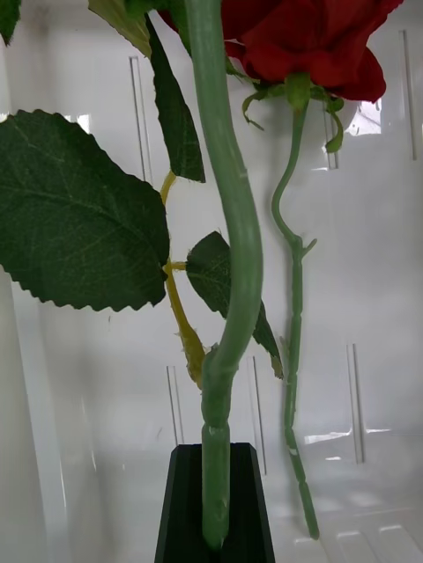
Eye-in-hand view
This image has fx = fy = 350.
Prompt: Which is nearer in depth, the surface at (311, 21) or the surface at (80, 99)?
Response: surface at (311, 21)

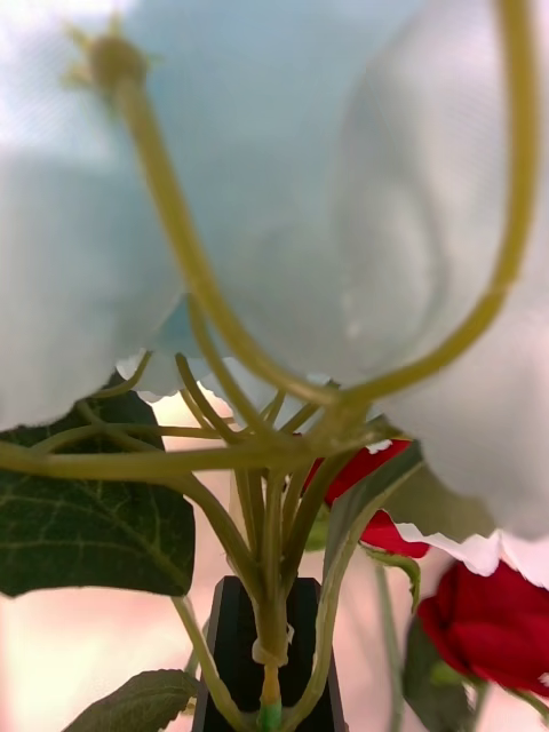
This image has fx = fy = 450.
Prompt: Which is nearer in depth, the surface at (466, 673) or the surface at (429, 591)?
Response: surface at (466, 673)

